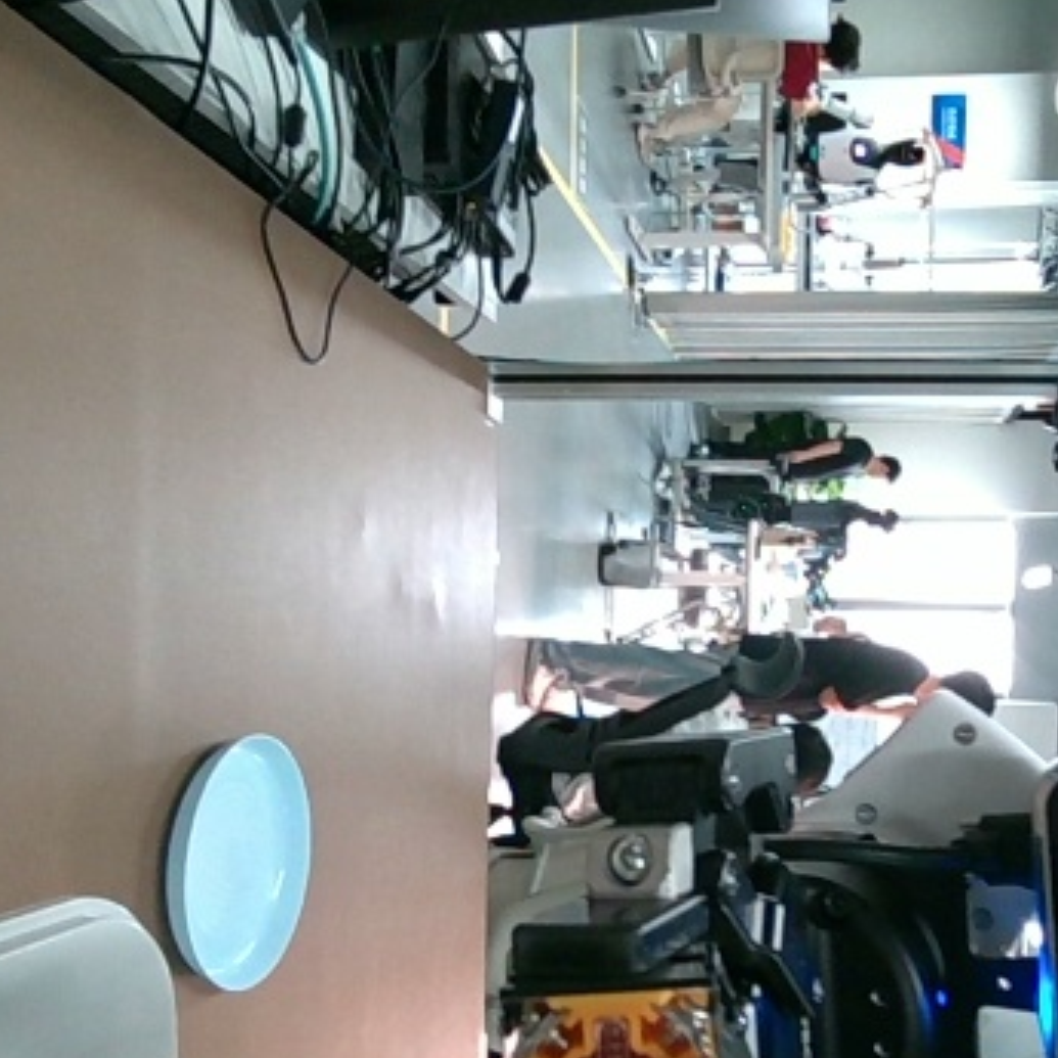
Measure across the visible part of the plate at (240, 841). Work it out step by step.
Physical span: about 18.7 cm
Edges: (237, 740), (237, 989)
Span in the image = 989 - 740 = 249 px
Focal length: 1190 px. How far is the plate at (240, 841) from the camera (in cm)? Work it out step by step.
Distance = focal length * physical span / span in the image = 1190 * 18.7 / 249 = 89.4 cm
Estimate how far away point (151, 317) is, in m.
0.773
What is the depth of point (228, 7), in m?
0.823
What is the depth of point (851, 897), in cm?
29.3
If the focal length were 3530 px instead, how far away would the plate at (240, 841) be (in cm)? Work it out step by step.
Distance = focal length * physical span / span in the image = 3530 * 18.7 / 249 = 265.1 cm
